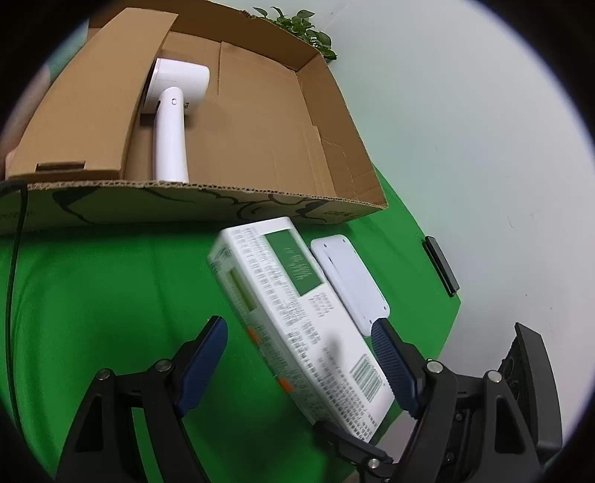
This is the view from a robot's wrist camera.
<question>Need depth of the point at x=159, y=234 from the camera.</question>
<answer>5.4 inches</answer>
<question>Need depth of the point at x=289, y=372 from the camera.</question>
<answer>5.1 inches</answer>
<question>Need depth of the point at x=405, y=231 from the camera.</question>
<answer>17.8 inches</answer>
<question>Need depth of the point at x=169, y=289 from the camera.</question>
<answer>5.0 inches</answer>
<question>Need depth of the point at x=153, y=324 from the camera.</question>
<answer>4.3 inches</answer>
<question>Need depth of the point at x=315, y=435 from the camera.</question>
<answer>5.1 inches</answer>
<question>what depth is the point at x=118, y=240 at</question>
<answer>4.6 inches</answer>
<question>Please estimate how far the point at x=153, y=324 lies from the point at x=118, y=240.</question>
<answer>2.4 inches</answer>
